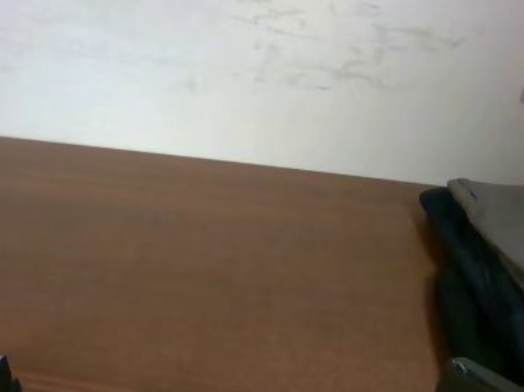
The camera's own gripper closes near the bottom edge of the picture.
- Tell me the sideways offset of the navy-blue garment located at <519, 325> relative to the end effector.
- 8.7 inches right.
- remaining end effector advance to the navy-blue garment located at <519, 325>?
- 8.0 inches.
